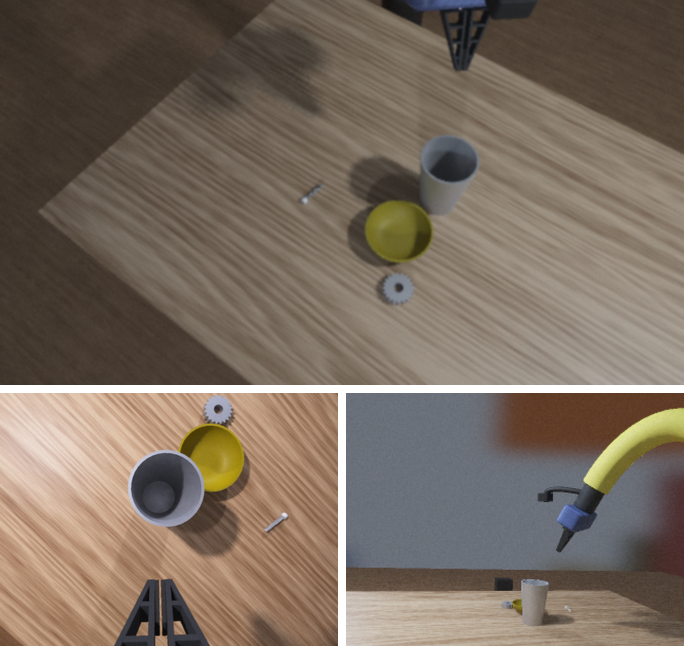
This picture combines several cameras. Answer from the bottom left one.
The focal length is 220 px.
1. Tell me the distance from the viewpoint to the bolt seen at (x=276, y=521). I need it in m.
Approximately 0.349 m.
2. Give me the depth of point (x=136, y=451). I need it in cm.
32.7 cm from the camera.
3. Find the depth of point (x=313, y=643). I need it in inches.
14.5 in or so.
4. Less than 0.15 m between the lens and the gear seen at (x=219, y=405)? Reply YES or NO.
NO.
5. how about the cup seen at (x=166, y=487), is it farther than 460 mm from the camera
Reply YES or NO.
NO.
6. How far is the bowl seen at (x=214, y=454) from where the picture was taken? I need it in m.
0.338 m from the camera.
